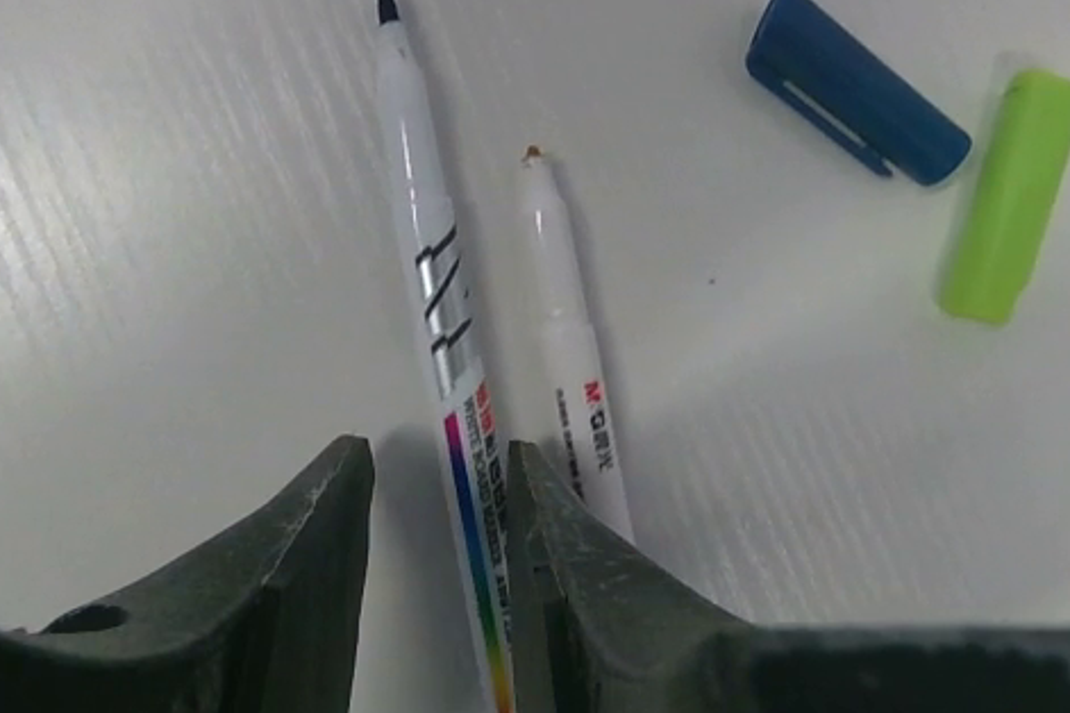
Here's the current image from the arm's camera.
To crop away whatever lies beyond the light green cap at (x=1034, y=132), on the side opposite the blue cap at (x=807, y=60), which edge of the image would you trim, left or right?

right

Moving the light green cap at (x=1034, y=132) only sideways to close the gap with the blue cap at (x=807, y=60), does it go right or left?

left

